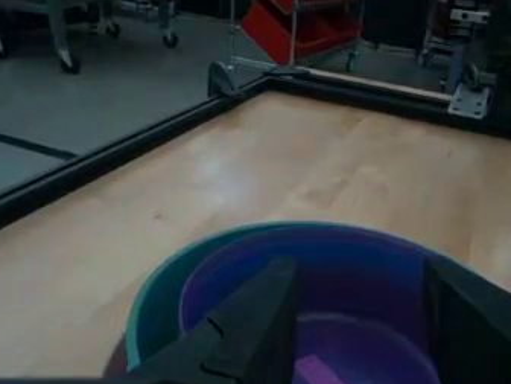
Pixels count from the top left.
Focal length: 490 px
Looking at the wrist camera feed, what's the up/down separation between the purple bowl at column 347, row 281 and the gripper's pointing line, in cm? 6.4 centimeters down
